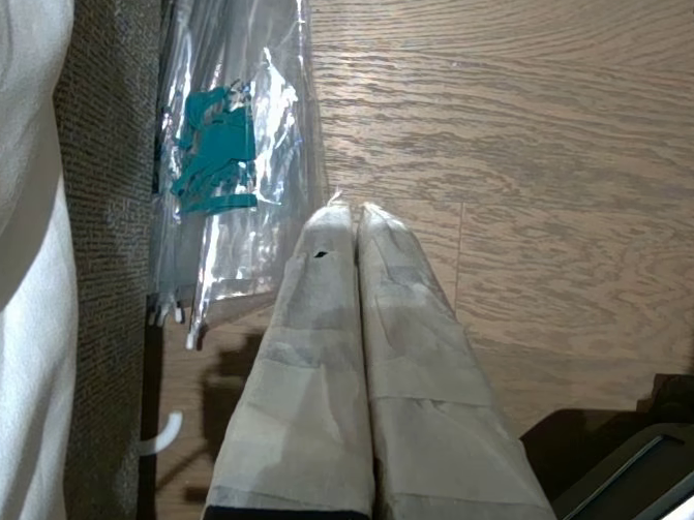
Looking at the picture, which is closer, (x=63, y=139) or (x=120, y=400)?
(x=63, y=139)

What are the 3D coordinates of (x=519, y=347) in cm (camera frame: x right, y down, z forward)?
(15.3, 7.9, 61.7)

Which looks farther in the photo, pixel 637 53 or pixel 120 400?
pixel 637 53

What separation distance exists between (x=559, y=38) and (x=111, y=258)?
440 mm

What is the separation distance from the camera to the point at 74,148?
0.31 metres

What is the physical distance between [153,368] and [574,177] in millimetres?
409

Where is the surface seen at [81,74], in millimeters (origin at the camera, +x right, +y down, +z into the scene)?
(-126, -87, 306)

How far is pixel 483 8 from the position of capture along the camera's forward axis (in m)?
0.60

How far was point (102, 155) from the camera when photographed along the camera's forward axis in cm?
34.4

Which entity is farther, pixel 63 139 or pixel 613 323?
pixel 613 323

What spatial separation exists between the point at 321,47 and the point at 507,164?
0.640 feet

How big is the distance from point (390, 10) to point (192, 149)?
0.23 meters

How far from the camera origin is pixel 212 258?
0.51 m

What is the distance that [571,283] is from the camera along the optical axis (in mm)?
617

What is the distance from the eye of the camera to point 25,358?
243mm

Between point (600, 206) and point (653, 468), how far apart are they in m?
0.27

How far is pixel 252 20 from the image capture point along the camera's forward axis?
0.54 m

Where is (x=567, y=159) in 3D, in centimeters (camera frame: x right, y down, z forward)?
(19.3, -8.8, 61.1)

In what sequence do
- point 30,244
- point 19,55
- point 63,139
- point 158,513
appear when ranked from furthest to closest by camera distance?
1. point 158,513
2. point 63,139
3. point 30,244
4. point 19,55

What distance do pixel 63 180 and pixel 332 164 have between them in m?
0.33

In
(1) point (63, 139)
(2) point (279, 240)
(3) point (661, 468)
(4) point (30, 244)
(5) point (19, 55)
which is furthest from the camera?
(2) point (279, 240)

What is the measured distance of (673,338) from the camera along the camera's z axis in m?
0.62

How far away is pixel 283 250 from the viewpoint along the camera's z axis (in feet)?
1.75
